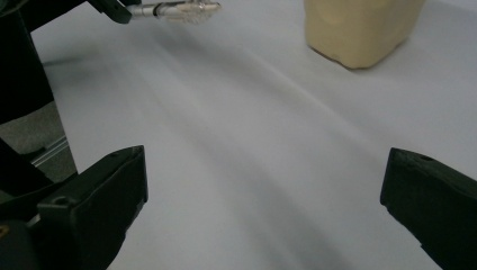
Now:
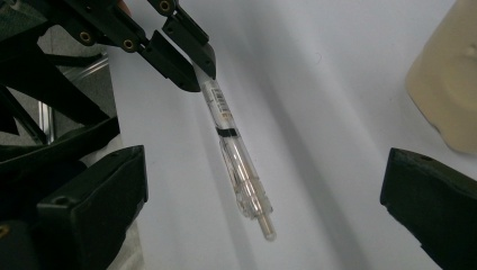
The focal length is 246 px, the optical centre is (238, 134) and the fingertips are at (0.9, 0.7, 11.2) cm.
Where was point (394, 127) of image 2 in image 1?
[311, 72]
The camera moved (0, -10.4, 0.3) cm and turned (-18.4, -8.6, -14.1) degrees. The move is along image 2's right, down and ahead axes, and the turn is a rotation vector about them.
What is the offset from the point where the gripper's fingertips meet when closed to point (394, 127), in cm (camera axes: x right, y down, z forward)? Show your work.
Same point in image 1: (311, 72)
Lens distortion: small
Without the rotation = (311, 72) rotated by (18.4, 8.6, 14.1) degrees = (394, 0)
Disparity in y = 0 - 127 = -127 px
Pixels from centre = 0 - 134 = -134 px
Depth = (focal length × move down - pixels from centre × move ahead) / disparity = (246 × (-10.4) - (-134) × 0.3) / (-127) = (-2558.4 - (-40.2)) / (-127) = -2518.2 / (-127) = 19.8 cm
Right of the camera = (x - centre x) × depth / focal length = (394 - 238) × 19.8 / 246 = 12.6 cm
Down from the camera = (y - centre y) × depth / focal length = (127 - 134) × 19.8 / 246 = -0.6 cm
From the fingertips = (right, down, depth) - fingertips = (12.6, -0.6, 19.8) - (0.9, 0.7, 11.2) = (11.7, -1.3, 8.6) cm
Would the fingertips close on that exact spot? no
